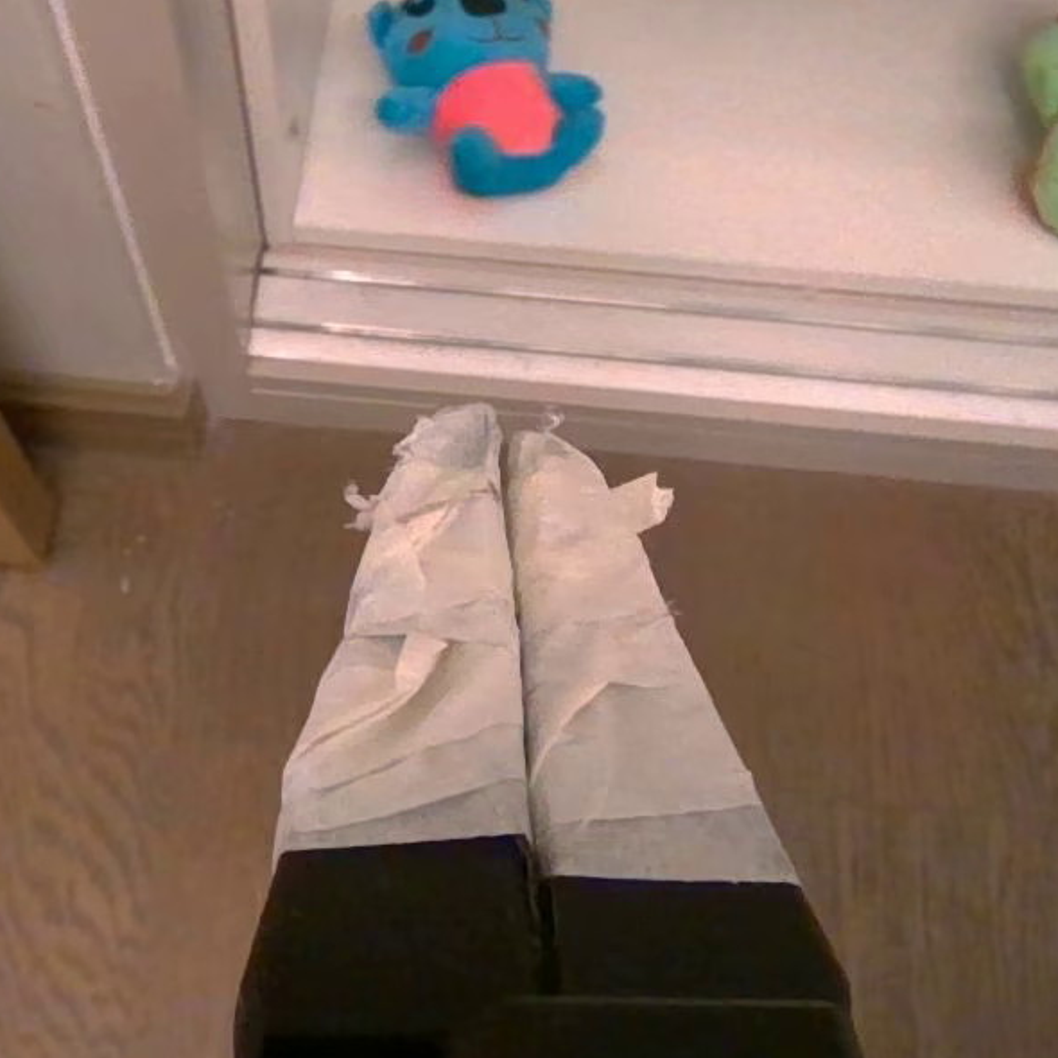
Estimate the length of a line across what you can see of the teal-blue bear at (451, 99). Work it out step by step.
Actual size ≈ 12.3 cm
Endpoints: (397, 131), (550, 44)
Size in pixels = √((550 − 397)² + (131 − 44)²) = 176 px
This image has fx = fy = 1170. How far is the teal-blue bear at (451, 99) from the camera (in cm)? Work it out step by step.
Depth = focal length × actual size ÷ size in pixels = 1170 × 12.3 ÷ 176 = 81.8 cm
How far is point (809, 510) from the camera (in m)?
0.803
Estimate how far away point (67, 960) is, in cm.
68.1
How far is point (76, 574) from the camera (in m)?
0.784
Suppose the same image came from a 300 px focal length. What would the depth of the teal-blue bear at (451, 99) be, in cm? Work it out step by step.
Depth = focal length × actual size ÷ size in pixels = 300 × 12.3 ÷ 176 = 21.0 cm
